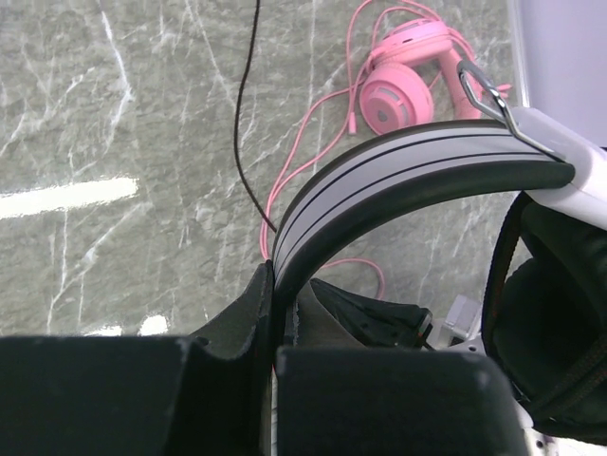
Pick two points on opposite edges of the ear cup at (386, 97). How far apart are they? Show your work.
Real size ≈ 9.4 cm
Edge pixels: (359, 105), (427, 87)
Apparent size = sqrt((427 - 359)^2 + (105 - 87)^2) = 70 px
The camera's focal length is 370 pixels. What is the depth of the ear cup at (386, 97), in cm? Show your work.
Distance = focal length * real size / apparent size = 370 * 9.4 / 70 = 49.7 cm
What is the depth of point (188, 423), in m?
0.037
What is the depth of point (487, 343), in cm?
19.3
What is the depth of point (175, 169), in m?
0.462
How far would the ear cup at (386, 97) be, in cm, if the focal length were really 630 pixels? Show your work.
Distance = focal length * real size / apparent size = 630 * 9.4 / 70 = 84.6 cm
